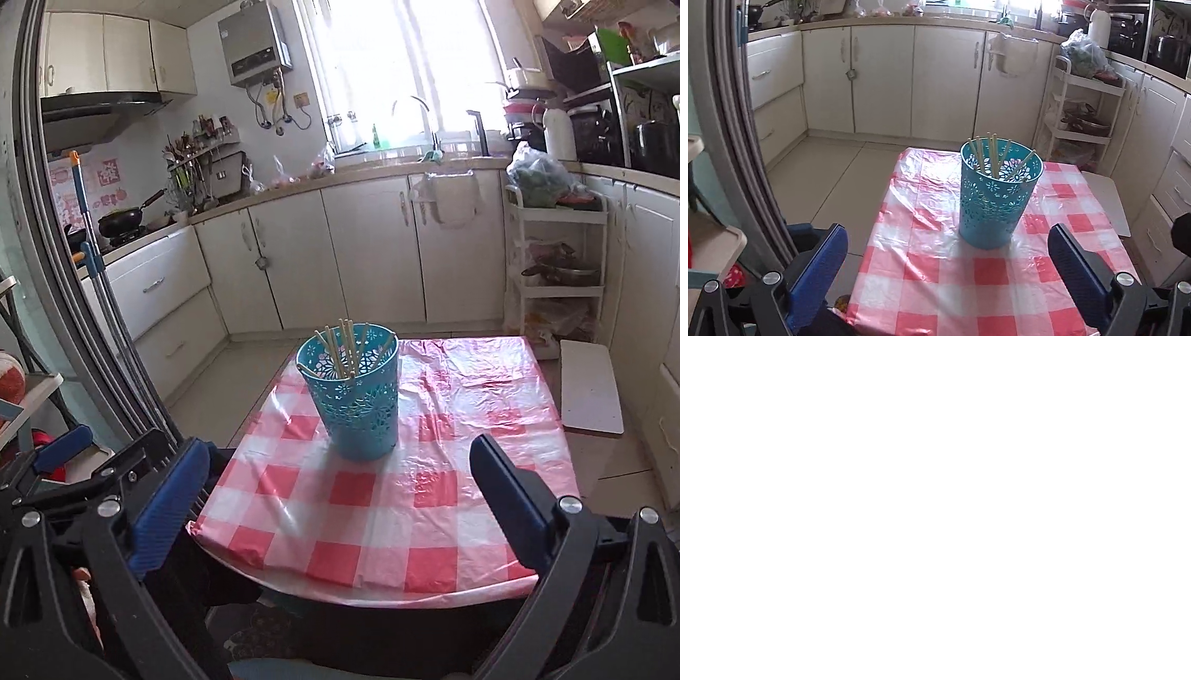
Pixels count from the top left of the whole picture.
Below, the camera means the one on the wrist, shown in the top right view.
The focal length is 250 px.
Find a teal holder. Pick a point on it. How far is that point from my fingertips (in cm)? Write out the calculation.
Where the fingertips would meet: pixel (945, 220), depth ≈ 13.1 cm
Teal holder: pixel (995, 201), depth ≈ 36.9 cm
Ahead = object depth - fingertip depth = 36.9 - 13.1 = 23.8 cm
Right of the fingertips ≈ 7.5 cm
Down from the fingertips ≈ 3.4 cm
Distance = √(ahead² + right² + down²) = √(23.8² + 7.5² + 3.4²) = 25.2 cm
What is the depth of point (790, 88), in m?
1.242
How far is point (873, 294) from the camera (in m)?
0.313
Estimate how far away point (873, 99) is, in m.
1.433
